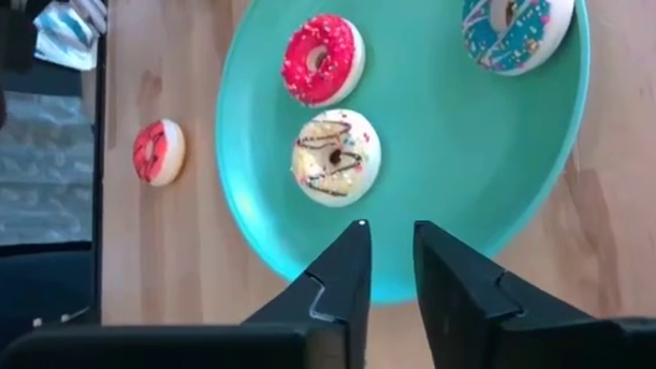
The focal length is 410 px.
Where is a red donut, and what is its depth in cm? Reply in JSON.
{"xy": [325, 53], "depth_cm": 21.0}
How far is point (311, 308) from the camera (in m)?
0.061
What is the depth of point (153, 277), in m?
0.305
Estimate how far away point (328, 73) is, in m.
0.206
